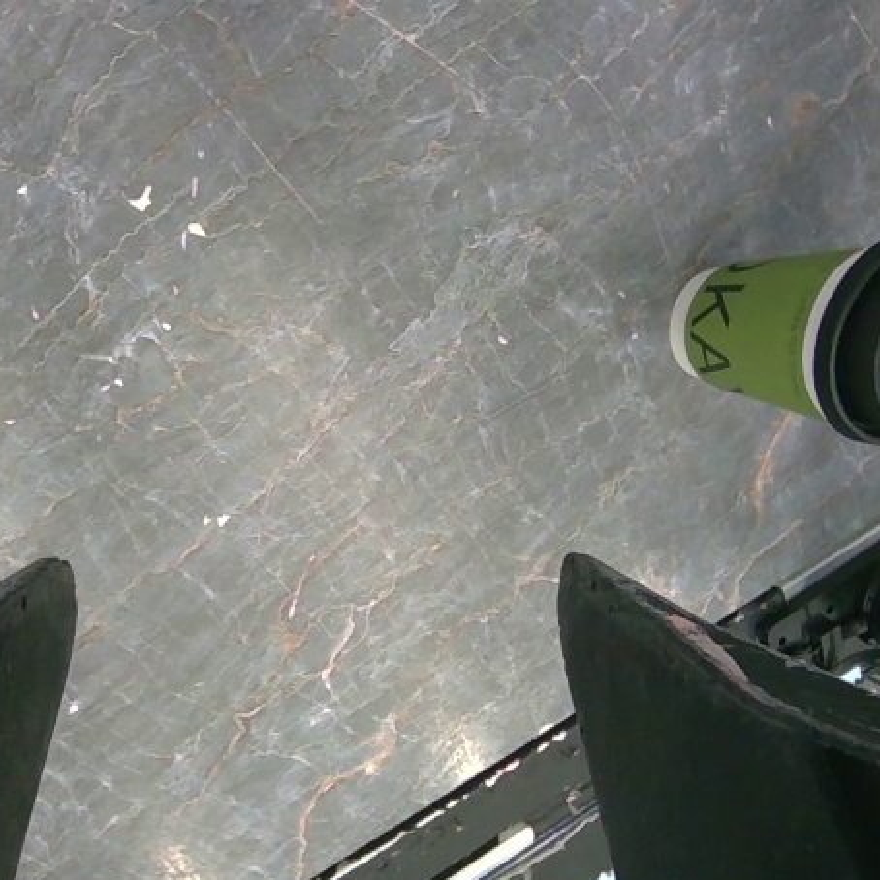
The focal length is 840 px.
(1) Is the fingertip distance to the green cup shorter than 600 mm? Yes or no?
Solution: yes
